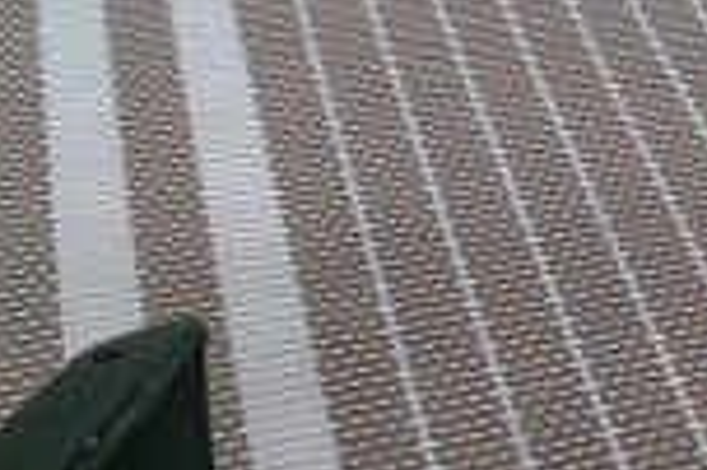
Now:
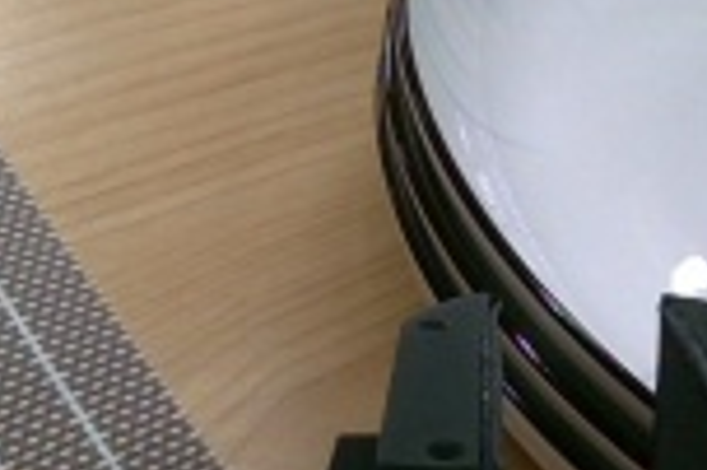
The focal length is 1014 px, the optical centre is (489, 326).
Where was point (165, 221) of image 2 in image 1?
out of view
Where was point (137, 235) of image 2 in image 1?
out of view
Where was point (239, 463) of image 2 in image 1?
out of view
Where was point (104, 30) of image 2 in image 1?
out of view
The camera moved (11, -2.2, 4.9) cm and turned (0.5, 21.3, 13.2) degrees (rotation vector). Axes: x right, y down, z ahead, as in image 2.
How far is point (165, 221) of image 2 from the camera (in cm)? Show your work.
In image 1: out of view, so can't triangulate
Estimated depth ≈ 16.9 cm
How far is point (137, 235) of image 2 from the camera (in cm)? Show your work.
In image 1: out of view, so can't triangulate
Estimated depth ≈ 16.6 cm
